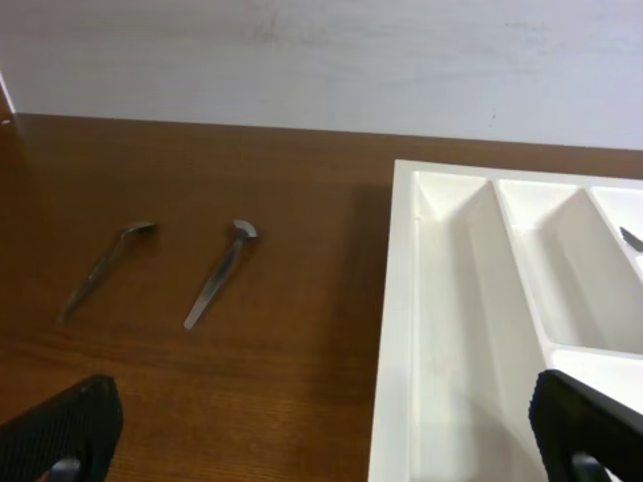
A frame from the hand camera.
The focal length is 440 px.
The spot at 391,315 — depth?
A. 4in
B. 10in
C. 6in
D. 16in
B.
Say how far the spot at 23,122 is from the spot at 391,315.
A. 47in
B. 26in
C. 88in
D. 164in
B.
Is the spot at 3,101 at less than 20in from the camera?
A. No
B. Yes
A.
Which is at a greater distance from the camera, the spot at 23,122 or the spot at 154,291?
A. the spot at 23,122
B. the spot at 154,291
A.
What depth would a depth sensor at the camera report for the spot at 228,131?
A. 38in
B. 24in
B.
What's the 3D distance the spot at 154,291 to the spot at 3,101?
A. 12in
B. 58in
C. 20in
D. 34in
C.
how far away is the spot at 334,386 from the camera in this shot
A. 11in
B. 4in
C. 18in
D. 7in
A.
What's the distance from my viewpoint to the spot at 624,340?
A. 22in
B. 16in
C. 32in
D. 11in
D.
